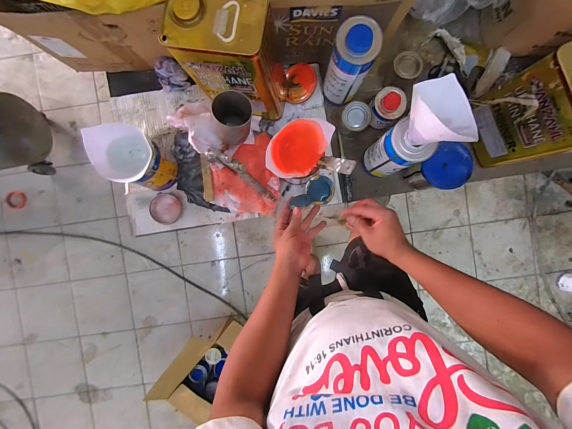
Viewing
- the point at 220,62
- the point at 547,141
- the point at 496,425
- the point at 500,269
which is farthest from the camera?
the point at 500,269

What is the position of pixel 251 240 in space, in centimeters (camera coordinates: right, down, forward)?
(-18.1, 13.4, 135.1)

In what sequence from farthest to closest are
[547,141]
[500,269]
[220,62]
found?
1. [500,269]
2. [547,141]
3. [220,62]

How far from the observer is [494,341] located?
0.361m

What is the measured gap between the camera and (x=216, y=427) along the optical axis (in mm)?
306

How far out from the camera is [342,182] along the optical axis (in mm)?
653

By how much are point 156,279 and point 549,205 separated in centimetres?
205.8

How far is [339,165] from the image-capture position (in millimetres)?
462

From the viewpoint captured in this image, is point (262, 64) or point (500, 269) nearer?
point (262, 64)

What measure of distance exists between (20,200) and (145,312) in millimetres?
841

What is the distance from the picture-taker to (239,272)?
1.358 m

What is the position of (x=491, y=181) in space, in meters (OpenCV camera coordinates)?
(1.034, -0.166, 1.314)

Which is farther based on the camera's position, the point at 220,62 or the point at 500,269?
the point at 500,269

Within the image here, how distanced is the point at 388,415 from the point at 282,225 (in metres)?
0.375

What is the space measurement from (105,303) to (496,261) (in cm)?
204.2

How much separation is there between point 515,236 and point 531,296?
30.6 cm

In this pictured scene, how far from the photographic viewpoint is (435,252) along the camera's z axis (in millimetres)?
1329

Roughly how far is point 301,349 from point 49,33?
731mm

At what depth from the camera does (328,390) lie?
1.010ft

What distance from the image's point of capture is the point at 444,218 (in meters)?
1.338

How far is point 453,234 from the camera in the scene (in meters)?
1.340

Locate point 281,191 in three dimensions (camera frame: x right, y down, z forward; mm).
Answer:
(-12, -57, 656)
